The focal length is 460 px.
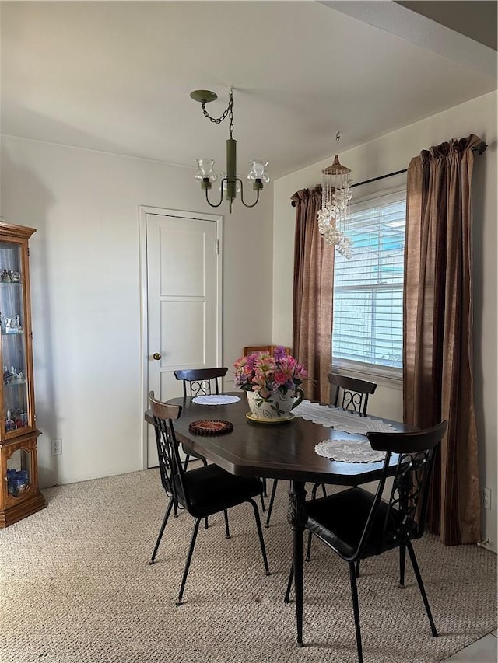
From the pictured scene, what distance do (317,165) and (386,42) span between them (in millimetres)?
1840

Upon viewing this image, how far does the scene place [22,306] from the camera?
10.2 feet

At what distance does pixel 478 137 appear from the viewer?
8.55ft

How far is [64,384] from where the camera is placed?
3.55 m

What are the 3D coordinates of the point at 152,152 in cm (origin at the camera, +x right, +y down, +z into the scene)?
(-76, -141, 361)

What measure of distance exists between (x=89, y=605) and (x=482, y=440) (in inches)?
90.0

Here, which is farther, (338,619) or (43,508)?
(43,508)

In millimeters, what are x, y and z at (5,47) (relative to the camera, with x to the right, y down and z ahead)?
(-1119, -1307, 2094)

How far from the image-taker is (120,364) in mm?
3775

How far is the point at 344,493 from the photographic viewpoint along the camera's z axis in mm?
2277

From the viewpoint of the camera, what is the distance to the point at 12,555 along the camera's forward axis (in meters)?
2.62

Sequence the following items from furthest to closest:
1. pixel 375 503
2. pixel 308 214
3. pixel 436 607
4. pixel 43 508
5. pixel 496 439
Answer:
1. pixel 308 214
2. pixel 43 508
3. pixel 496 439
4. pixel 436 607
5. pixel 375 503

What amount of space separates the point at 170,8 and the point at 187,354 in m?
2.73

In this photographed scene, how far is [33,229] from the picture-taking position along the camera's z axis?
10.1 feet

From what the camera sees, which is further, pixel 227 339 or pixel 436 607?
pixel 227 339

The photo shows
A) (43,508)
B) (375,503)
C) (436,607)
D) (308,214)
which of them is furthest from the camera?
(308,214)

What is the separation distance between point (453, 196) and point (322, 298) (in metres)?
1.31

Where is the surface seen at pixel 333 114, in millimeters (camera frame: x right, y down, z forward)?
(531, -1366, 2871)

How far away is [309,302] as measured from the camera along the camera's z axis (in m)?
3.86

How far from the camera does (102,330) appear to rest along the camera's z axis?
12.1 ft

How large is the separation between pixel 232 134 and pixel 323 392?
6.82 ft

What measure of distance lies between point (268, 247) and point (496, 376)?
249 cm

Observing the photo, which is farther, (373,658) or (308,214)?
(308,214)
